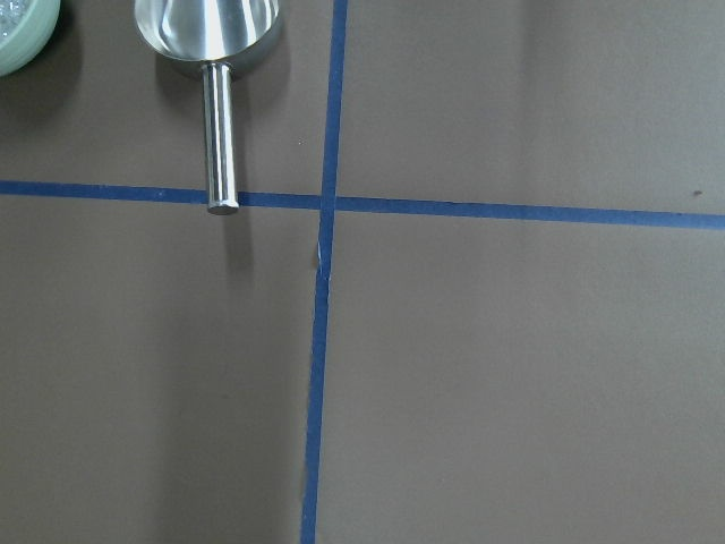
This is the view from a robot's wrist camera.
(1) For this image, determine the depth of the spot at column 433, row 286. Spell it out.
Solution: Thirty-six centimetres.
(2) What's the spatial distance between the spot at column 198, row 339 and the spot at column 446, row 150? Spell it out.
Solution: Twenty-two centimetres.
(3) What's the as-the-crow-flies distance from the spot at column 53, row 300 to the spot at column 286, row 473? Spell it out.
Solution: Twenty centimetres.
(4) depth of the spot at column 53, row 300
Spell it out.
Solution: Thirty-seven centimetres.
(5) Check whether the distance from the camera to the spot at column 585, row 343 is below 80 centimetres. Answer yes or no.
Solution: Yes.
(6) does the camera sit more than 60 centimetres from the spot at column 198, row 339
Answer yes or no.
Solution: No.
